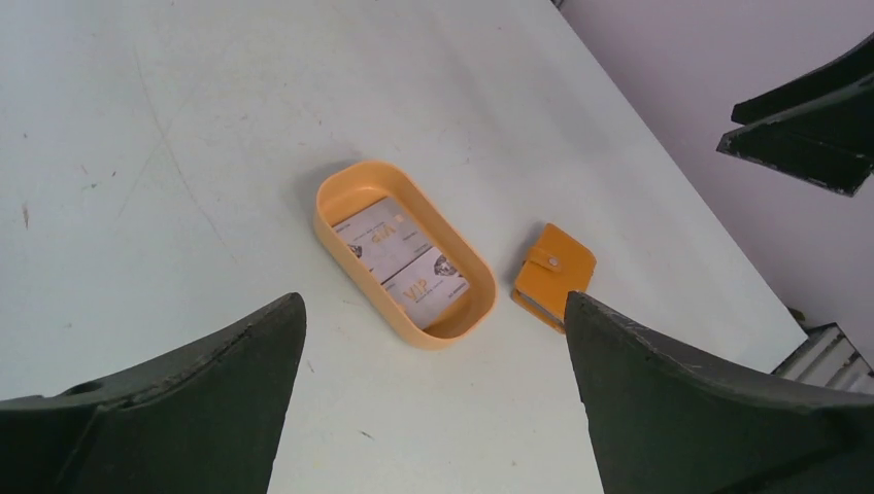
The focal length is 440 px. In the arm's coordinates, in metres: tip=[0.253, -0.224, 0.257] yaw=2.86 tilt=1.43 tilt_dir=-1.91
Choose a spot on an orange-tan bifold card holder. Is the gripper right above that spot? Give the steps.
Orange-tan bifold card holder: at (557, 272)
Where the gripper would land: (329, 423)
Offset right in the picture ~ 0.217 m
Offset up in the picture ~ 0.159 m
Picture right, in the arm's axes = (cos(yaw), sin(yaw)) = (cos(2.86), sin(2.86)) = (-0.961, 0.278)
Picture up, in the arm's axes = (-sin(yaw), cos(yaw)) = (-0.278, -0.961)
Move = offset right * picture right + offset up * picture up = 0.217 * (-0.961, 0.278) + 0.159 * (-0.278, -0.961) = (-0.253, -0.092) m
New position = tip + move = (0.253, -0.224) + (-0.253, -0.092) = (0.000, -0.316) m
Length of the move = sqrt((-0.253)**2 + (-0.092)**2) = 0.269 m
Lined up (within 0.02 m)? 0.269 >= 0.02, so no
